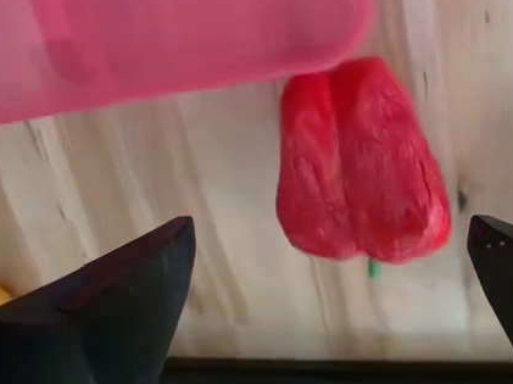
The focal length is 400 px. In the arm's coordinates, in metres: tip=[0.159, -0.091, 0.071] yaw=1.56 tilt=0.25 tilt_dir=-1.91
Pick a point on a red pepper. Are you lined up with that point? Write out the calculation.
Red pepper: pixel (358, 159)
Spot straight below the gripper: (352, 200)
Gap right in the picture ≈ 0.001 m
Gap up in the picture ≈ 0.013 m
Picture right, in the arm's axes = (cos(yaw), sin(yaw)) = (cos(1.56), sin(1.56)) = (0.011, 1.000)
Picture up, in the arm's axes = (-sin(yaw), cos(yaw)) = (-1.000, 0.011)
Move = gap right · picture right + gap up · picture up = 0.001 · (0.011, 1.000) + 0.013 · (-1.000, 0.011) = (-0.013, 0.001) m
Goal = tip + move = (0.159, -0.091) + (-0.013, 0.001) = (0.146, -0.090) m
Distance to move = √((-0.013)² + 0.001²) = 0.013 m
Lined up (within 0.02 m)? 0.013 < 0.02, so yes
